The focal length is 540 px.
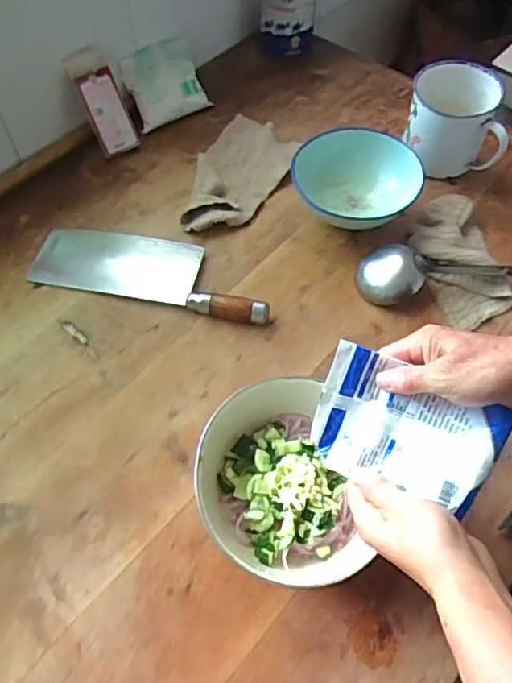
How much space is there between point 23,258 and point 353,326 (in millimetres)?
479

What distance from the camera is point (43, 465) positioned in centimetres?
61.6

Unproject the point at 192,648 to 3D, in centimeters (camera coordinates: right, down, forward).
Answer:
(-6.3, 30.1, 53.2)

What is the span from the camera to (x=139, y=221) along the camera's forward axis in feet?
2.69

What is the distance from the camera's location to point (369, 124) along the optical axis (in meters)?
0.95

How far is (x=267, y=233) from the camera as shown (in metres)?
0.80

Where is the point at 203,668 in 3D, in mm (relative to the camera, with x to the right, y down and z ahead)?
(-51, 317, 525)

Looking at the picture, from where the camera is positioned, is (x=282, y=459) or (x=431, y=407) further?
(x=282, y=459)

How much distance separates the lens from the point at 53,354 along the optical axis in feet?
2.24

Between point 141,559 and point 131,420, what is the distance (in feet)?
0.52

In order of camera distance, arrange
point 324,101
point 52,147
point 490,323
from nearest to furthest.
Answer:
point 490,323 < point 52,147 < point 324,101

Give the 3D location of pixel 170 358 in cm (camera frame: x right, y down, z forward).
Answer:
(-11.0, 2.1, 69.3)

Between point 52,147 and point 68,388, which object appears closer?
point 68,388

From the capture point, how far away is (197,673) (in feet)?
1.72

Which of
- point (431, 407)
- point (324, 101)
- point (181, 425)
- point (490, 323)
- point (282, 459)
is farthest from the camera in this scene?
point (324, 101)

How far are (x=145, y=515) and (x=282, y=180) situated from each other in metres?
0.54

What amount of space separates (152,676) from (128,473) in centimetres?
20.1

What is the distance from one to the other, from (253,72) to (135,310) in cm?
55.2

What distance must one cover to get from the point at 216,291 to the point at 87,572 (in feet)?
1.23

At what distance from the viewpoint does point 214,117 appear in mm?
965

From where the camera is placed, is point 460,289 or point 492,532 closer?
point 492,532

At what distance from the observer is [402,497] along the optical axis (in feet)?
1.45

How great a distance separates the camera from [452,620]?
0.37 meters
